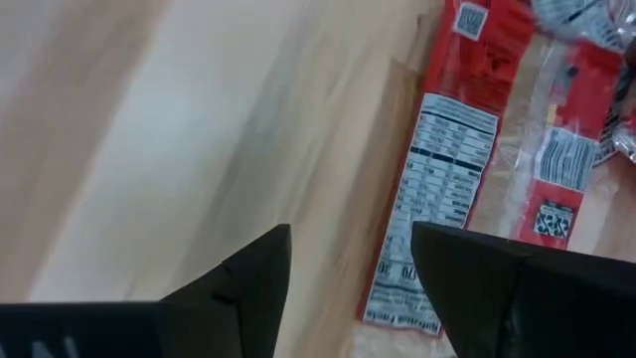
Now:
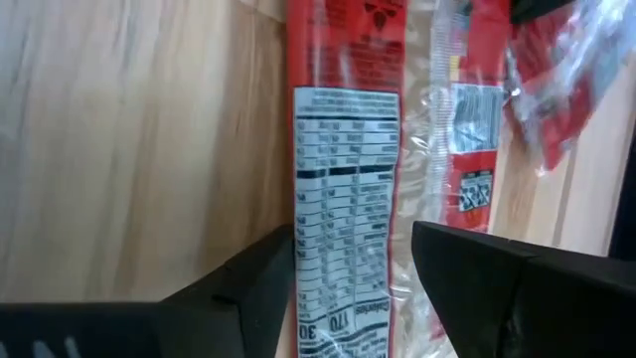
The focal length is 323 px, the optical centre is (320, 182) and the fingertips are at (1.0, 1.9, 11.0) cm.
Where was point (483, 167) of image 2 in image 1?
[565, 203]
